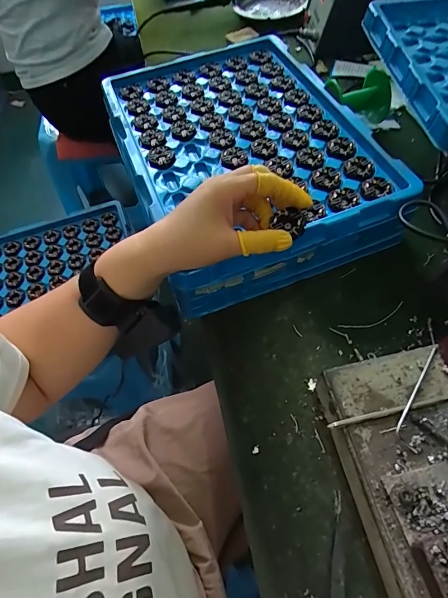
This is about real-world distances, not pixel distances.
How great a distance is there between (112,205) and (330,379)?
59.4cm

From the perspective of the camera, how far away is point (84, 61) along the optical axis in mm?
929

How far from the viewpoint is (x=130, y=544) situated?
0.234m

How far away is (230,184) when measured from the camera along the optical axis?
0.293 m

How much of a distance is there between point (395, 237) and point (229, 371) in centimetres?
23.9

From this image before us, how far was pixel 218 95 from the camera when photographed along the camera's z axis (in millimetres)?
491

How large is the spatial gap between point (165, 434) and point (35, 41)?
0.898 metres

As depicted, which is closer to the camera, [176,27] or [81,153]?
[176,27]

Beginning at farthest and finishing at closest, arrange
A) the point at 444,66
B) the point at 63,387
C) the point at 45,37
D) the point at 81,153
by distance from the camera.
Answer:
the point at 81,153, the point at 45,37, the point at 444,66, the point at 63,387

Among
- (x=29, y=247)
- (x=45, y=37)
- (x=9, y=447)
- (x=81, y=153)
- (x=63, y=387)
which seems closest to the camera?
(x=9, y=447)

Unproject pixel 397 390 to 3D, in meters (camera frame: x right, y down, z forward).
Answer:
(0.138, 0.073, 0.294)

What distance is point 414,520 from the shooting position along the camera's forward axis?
0.238 meters

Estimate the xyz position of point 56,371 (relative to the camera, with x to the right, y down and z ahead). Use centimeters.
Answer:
(-16.7, 7.2, 36.8)

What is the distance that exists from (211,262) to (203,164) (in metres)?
0.186

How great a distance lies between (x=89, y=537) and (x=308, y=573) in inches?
6.58

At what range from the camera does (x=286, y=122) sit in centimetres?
45.3

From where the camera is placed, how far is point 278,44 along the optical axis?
52.3cm

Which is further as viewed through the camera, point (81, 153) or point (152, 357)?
point (81, 153)

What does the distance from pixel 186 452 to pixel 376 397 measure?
27.4cm

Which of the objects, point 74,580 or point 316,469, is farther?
point 316,469

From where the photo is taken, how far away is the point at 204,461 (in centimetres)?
47.0

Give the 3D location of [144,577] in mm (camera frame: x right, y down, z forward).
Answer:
(-50, 176, 232)

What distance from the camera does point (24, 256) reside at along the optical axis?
70.1cm
